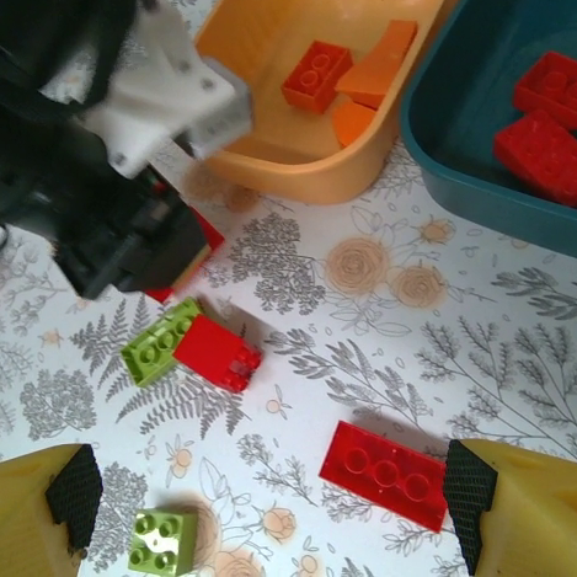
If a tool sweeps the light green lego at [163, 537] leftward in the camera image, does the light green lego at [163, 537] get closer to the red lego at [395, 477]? No
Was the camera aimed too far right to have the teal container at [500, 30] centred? No
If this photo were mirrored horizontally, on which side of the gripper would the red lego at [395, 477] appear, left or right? Left
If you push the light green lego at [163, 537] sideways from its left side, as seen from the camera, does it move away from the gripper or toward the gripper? Toward the gripper
